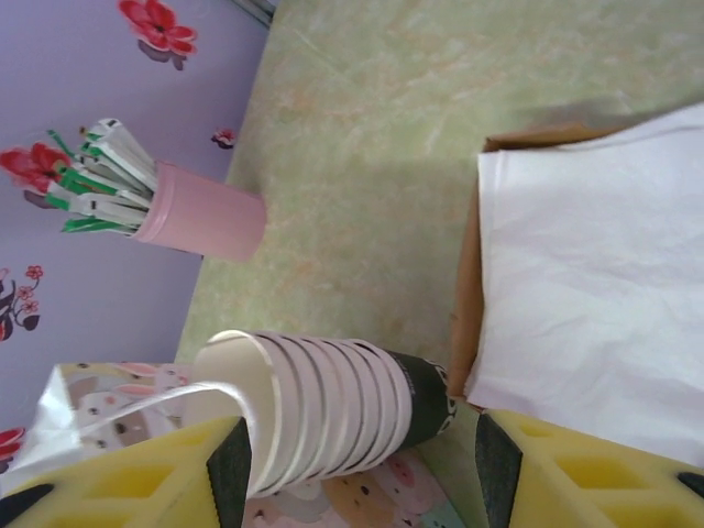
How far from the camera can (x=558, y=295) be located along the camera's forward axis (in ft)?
0.963

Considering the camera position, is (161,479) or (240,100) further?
(240,100)

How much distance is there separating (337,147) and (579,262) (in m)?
0.333

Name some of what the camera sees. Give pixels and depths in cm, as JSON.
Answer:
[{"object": "shallow brown box", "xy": [466, 285], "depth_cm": 32.6}]

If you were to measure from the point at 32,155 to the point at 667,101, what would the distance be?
28.33 inches

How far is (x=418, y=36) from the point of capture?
0.480m

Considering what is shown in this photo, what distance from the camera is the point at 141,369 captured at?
0.880 feet

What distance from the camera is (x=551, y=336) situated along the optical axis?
0.962 ft

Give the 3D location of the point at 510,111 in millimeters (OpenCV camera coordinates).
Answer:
(141, -138, 384)

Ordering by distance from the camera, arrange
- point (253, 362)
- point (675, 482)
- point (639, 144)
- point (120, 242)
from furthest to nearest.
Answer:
1. point (120, 242)
2. point (639, 144)
3. point (253, 362)
4. point (675, 482)

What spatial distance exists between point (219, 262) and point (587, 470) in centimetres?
64.9

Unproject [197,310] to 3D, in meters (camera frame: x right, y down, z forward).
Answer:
(-0.253, 0.074, 0.687)

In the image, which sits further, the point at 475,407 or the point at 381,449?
the point at 475,407

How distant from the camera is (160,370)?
27.8 centimetres

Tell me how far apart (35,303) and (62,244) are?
9.1 cm

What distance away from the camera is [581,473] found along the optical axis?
71mm

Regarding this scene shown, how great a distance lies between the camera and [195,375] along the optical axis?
248 mm

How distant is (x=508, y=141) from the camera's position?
1.067ft
